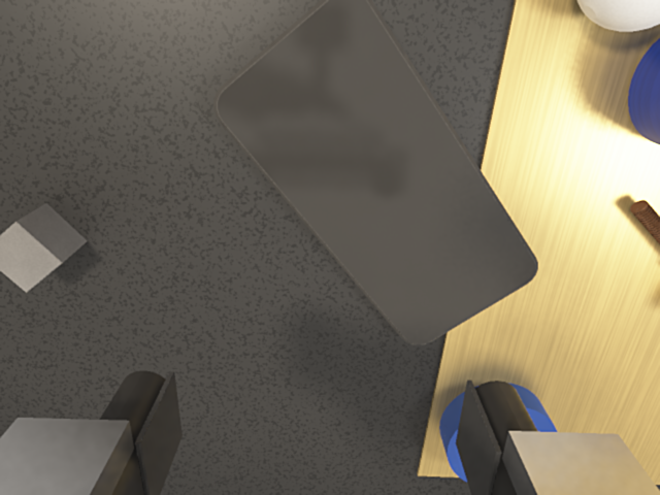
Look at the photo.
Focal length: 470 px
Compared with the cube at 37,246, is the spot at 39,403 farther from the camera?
yep
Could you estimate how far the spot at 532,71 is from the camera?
roughly 19.7 cm
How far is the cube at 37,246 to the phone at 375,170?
roughly 15.0 cm
